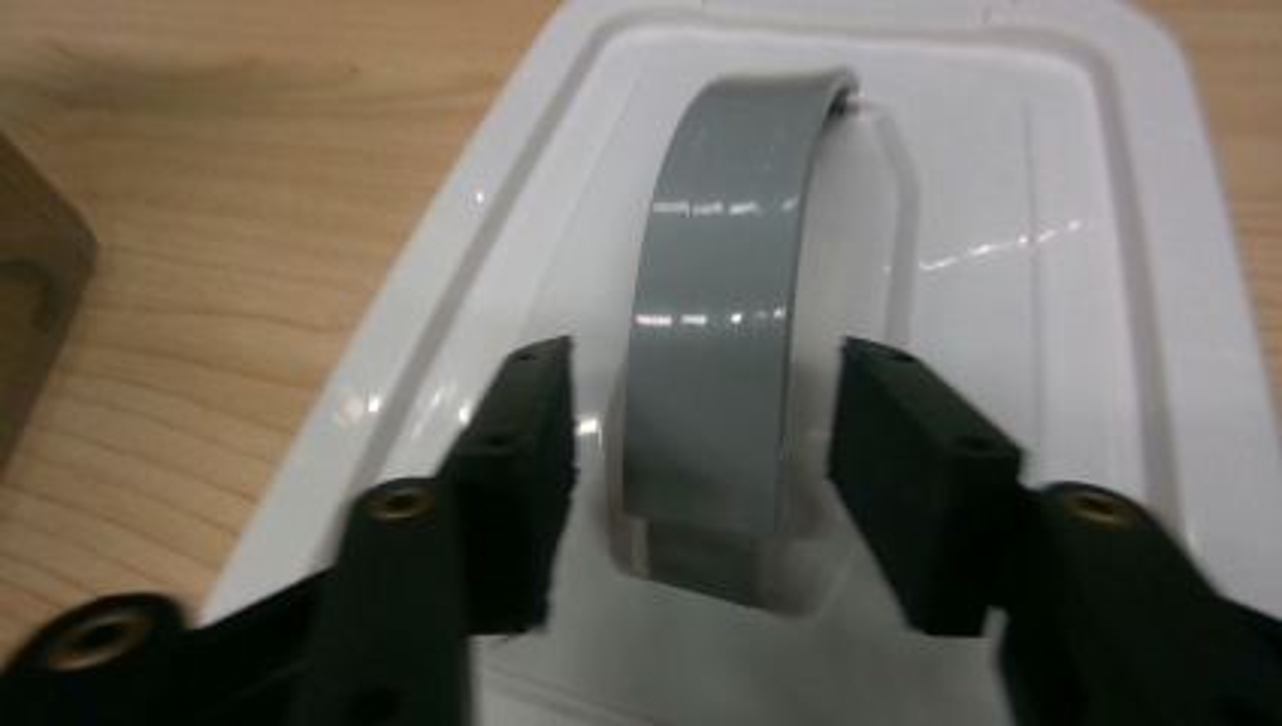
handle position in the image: 727,349
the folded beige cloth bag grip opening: No folded beige cloth bag in view
